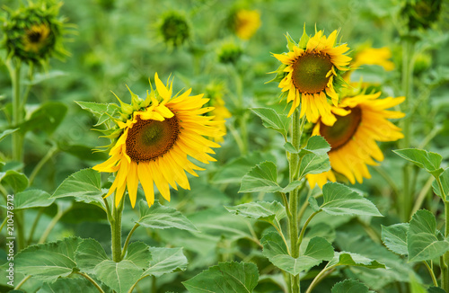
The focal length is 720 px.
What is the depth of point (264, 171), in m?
1.196
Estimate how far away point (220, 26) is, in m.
2.534
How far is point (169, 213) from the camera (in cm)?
120.2
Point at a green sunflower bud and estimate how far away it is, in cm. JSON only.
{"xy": [174, 29], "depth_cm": 192.3}
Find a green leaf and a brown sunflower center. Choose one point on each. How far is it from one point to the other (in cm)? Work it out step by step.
Green leaf: at (301, 261), depth ≈ 115.0 cm
Brown sunflower center: at (151, 138), depth ≈ 123.5 cm
Gap in the image plane ≈ 31.6 cm
Depth gap = 123.5 - 115.0 = 8.5 cm
Total distance = √(gap in the image plane² + depth gap²) = √(31.6² + 8.5²) = 32.7 cm
